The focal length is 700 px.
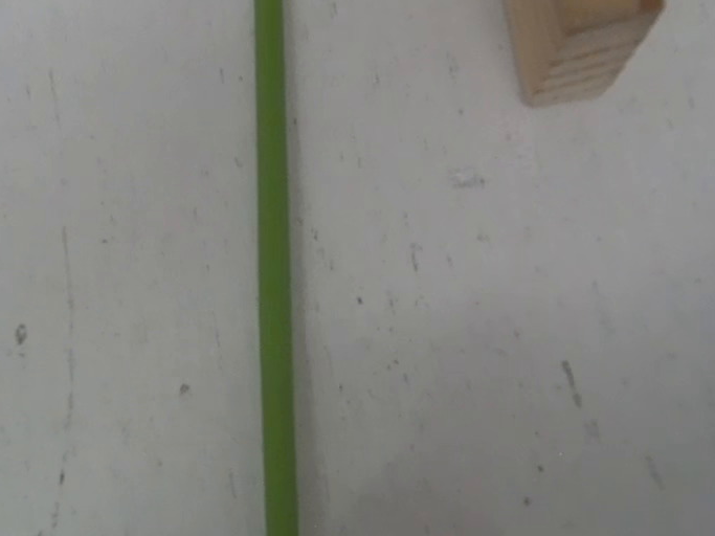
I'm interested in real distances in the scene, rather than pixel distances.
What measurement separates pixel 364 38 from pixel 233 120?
0.95 inches

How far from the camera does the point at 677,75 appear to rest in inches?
4.39

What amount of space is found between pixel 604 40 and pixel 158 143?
6.5 cm

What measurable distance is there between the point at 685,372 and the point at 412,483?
0.129ft

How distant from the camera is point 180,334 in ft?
0.34

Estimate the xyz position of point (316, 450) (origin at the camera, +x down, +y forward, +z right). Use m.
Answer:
(0.025, 0.102, -0.006)

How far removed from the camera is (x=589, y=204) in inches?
4.26

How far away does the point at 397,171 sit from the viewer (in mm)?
109

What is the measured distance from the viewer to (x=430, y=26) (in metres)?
0.11

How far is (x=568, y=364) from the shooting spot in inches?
4.10

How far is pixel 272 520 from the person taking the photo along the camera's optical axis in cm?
10.0

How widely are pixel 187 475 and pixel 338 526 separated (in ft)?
0.07

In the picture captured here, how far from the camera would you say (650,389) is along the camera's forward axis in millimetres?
104

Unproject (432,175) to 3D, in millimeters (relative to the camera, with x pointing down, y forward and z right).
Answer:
(-13, 109, 11)

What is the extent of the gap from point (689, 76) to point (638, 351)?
39 mm

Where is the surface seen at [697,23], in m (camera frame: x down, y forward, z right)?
(-0.034, 0.113, 0.049)

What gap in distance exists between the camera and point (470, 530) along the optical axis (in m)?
0.10

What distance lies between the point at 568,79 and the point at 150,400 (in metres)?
0.07
